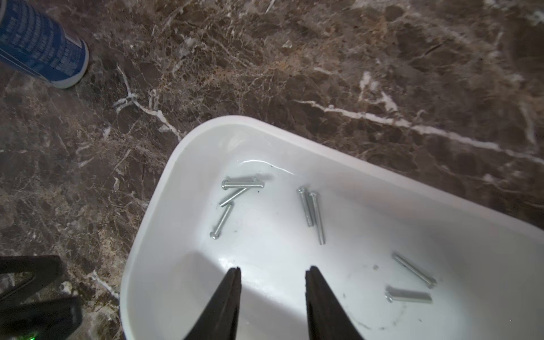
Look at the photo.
Query: How far do the fingertips need to slide left or right to match up with the screw near (x=214, y=234)?
Result: Left 5.3 cm.
Query: How far does the arm still need to advance before the fingertips are even with the screw near (x=214, y=234)?
Result: ~7.2 cm.
